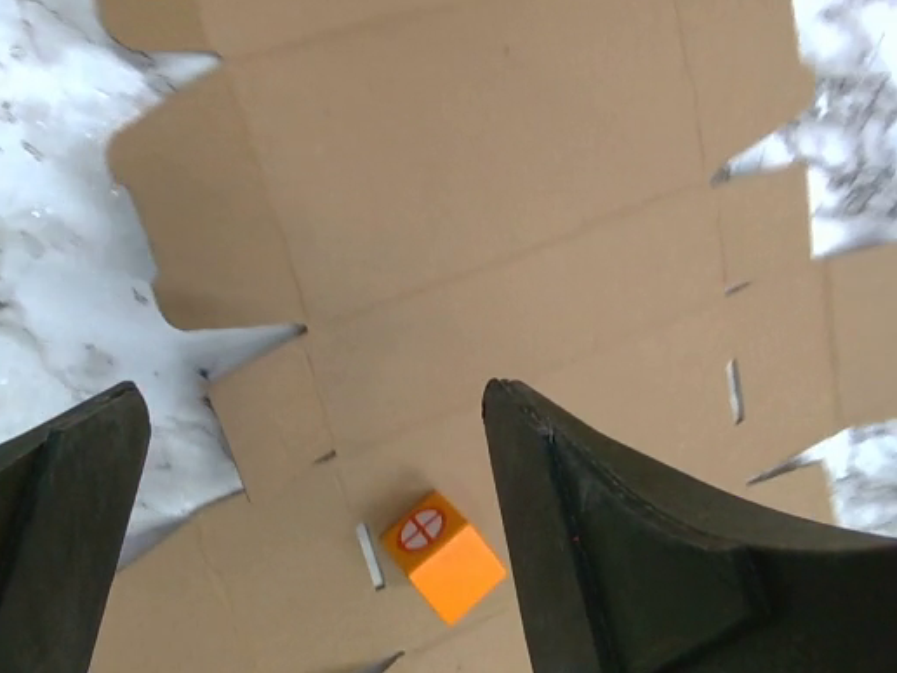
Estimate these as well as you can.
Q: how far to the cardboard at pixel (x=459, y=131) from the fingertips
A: 13.2 centimetres.
